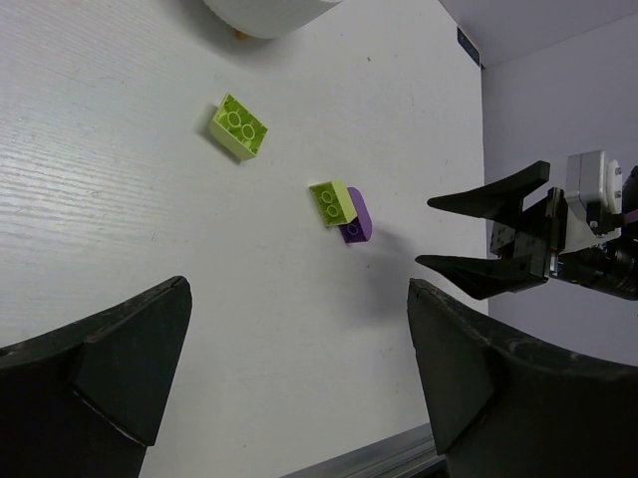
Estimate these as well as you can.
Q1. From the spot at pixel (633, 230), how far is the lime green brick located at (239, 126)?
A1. Approx. 36.2 centimetres

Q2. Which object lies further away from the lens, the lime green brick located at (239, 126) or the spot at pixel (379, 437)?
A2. The spot at pixel (379, 437)

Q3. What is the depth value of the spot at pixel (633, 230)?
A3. Approx. 34.8 centimetres

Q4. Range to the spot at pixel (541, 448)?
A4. Approx. 6.4 centimetres

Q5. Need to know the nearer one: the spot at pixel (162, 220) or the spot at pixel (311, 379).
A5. The spot at pixel (162, 220)

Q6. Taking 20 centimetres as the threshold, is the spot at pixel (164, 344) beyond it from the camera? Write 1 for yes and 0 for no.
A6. 0

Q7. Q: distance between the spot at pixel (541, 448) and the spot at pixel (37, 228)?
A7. Approx. 27.3 centimetres

